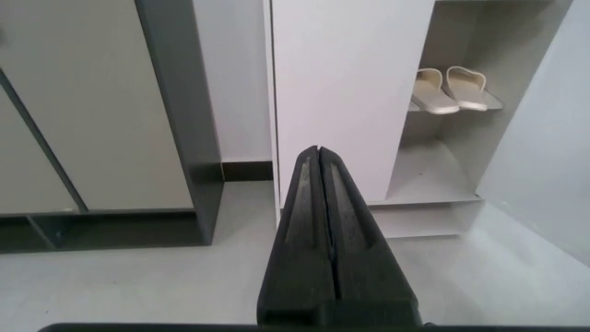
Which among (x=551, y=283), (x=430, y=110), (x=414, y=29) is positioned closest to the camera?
(x=414, y=29)

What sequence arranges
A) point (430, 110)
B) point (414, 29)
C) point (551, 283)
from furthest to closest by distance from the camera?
point (551, 283)
point (430, 110)
point (414, 29)

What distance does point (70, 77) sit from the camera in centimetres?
50.8

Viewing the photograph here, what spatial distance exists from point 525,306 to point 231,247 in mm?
740

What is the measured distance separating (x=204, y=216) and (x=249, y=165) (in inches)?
10.82

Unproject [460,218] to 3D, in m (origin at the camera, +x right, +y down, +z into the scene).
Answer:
(0.445, 0.126, 0.804)

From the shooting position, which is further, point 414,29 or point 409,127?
point 409,127

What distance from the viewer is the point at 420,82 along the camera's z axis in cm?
70.1

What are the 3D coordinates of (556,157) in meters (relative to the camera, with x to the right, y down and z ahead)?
(0.501, -0.027, 0.573)

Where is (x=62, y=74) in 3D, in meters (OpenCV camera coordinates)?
(-0.394, -0.164, 0.504)

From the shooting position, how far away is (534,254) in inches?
31.87

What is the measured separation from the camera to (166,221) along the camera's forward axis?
0.828 m

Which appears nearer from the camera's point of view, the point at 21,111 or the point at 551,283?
the point at 21,111

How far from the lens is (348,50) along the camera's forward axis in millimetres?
502

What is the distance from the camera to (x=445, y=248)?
0.814 meters

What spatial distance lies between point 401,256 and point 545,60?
1.732 feet

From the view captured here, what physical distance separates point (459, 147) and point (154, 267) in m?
0.872

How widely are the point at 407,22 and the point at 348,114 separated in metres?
0.180

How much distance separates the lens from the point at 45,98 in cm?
52.8

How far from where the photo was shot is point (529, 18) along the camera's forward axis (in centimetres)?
58.7

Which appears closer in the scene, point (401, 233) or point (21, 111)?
point (21, 111)

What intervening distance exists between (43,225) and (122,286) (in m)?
0.246

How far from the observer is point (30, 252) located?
777 mm
